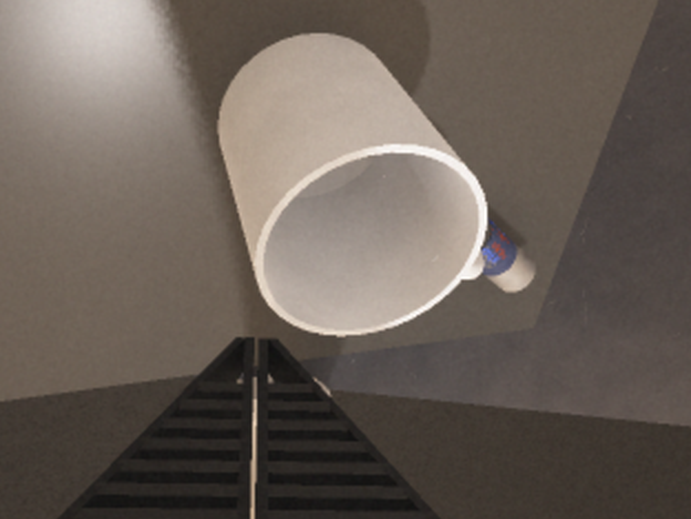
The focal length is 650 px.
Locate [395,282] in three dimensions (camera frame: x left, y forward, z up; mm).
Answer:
(-21, 291, -10)

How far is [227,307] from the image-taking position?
15.22 inches

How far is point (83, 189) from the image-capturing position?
310 mm

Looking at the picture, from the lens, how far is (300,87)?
25.8cm

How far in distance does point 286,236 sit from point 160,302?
10.4 centimetres

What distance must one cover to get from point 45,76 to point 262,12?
99 millimetres

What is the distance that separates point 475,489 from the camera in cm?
265.2

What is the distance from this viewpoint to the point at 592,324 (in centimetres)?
49.9

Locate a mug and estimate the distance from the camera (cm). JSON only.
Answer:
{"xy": [362, 211], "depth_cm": 33.0}

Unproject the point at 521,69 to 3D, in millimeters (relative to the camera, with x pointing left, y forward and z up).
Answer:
(-88, 340, 96)

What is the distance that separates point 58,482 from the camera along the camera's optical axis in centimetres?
193.8

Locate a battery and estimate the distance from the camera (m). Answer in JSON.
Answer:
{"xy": [506, 260], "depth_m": 0.390}

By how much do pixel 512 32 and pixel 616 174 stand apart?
0.129 meters

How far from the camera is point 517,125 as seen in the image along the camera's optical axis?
36.2 centimetres

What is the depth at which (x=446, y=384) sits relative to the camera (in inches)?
19.63
